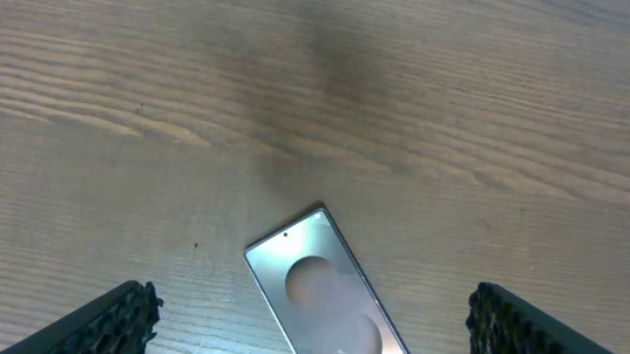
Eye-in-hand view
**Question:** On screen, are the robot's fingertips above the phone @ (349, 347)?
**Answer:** Yes.

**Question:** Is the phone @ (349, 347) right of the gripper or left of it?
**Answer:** Right.

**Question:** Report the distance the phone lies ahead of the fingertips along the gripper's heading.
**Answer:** 5.7 inches.

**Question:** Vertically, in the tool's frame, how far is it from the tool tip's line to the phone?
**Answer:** 7.6 inches down.

